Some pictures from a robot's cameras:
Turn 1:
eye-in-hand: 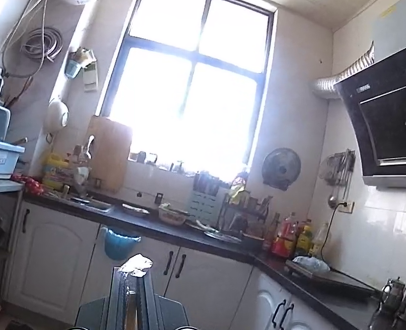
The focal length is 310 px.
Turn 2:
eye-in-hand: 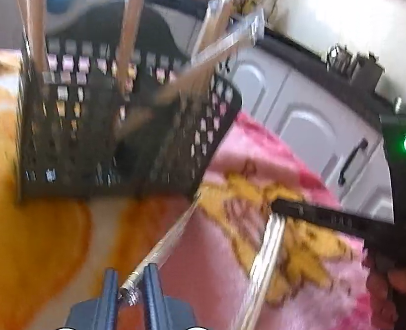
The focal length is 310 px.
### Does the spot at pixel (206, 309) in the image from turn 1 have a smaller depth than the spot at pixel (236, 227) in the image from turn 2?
no

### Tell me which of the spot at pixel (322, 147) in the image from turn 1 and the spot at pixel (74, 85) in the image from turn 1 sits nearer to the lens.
spot at pixel (74, 85) in the image from turn 1

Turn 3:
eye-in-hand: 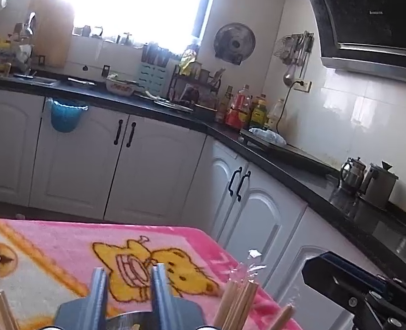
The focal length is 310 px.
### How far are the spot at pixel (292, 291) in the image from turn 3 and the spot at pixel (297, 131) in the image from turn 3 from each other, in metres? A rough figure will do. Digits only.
1.2

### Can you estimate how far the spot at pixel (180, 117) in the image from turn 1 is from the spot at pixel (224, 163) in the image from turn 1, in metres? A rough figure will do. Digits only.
0.5

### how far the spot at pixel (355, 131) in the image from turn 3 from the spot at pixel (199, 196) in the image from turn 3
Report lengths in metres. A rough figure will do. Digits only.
0.9

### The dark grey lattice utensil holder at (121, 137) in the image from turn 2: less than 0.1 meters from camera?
no

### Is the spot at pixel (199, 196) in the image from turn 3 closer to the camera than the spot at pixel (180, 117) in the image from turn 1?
yes

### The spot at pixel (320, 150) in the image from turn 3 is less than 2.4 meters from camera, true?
yes

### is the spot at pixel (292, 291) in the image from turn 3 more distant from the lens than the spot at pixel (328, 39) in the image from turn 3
no

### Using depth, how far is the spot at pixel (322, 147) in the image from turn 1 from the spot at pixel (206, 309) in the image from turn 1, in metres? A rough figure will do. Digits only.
1.5

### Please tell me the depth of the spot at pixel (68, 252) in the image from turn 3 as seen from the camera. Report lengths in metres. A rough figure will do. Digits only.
0.5

